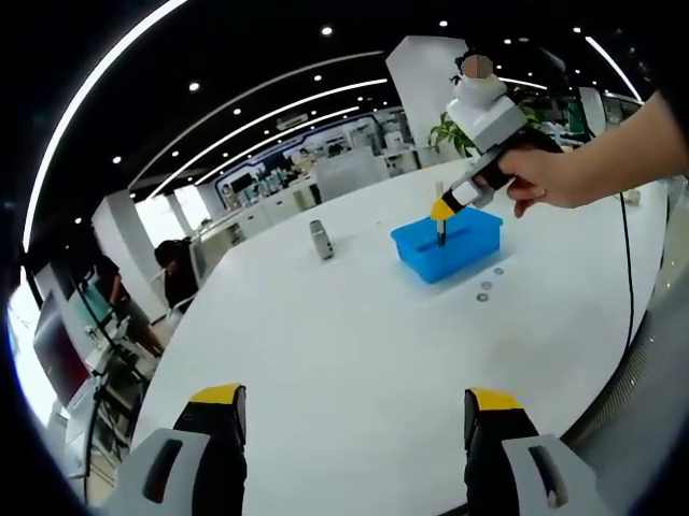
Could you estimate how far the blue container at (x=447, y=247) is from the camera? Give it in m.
The camera is 0.30 meters from the blue container at (x=447, y=247).
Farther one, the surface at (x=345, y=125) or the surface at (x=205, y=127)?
The surface at (x=345, y=125), it's more distant.
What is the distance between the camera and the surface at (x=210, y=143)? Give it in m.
3.37 meters, roughly.
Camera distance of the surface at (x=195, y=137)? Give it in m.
It's roughly 2.81 meters from the lens.
